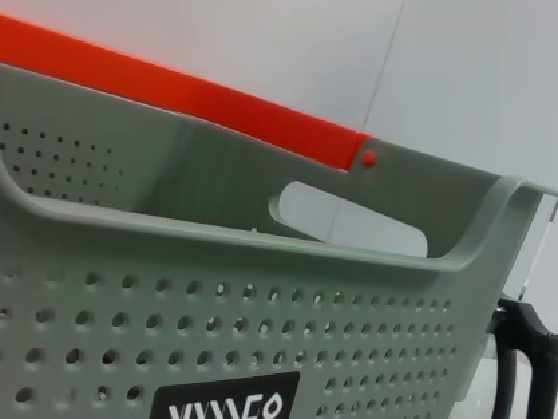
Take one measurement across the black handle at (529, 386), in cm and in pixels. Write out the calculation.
Real size: about 3.9 cm
Opposite edges: (498, 384), (557, 388)
Size in pixels = sqrt((557 - 498)^2 + (388 - 384)^2) = 59 px
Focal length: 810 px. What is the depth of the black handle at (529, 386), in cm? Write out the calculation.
Depth = focal length * real size / size in pixels = 810 * 3.9 / 59 = 53.5 cm
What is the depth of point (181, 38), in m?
0.489
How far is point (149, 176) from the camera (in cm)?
49.0
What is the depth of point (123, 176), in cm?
48.0
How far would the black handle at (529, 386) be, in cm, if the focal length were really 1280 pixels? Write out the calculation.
Depth = focal length * real size / size in pixels = 1280 * 3.9 / 59 = 84.6 cm
